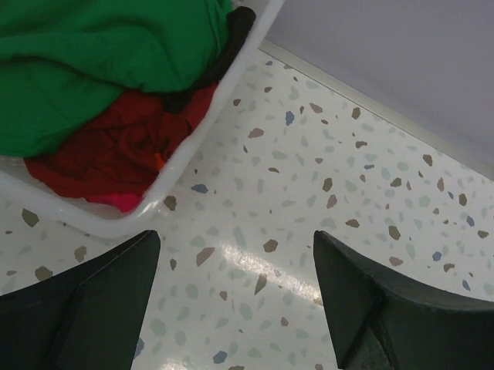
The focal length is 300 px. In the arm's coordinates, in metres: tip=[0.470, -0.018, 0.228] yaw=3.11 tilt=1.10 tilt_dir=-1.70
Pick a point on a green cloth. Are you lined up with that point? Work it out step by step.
Green cloth: at (72, 53)
Spot straight below the gripper: (208, 252)
Gap right in the image ≈ -0.114 m
Gap up in the image ≈ 0.140 m
Image right, in the arm's axes = (cos(yaw), sin(yaw)) = (cos(3.11), sin(3.11)) = (-1.000, 0.032)
Image up, in the arm's axes = (-sin(yaw), cos(yaw)) = (-0.032, -1.000)
Move = gap right * image right + gap up * image up = -0.114 * (-1.000, 0.032) + 0.140 * (-0.032, -1.000) = (0.110, -0.144) m
New position = tip + move = (0.470, -0.018) + (0.110, -0.144) = (0.580, -0.162) m
Length of the move = sqrt(0.110^2 + (-0.144)^2) = 0.181 m
Lined up (within 0.02 m)? 0.181 >= 0.02, so no
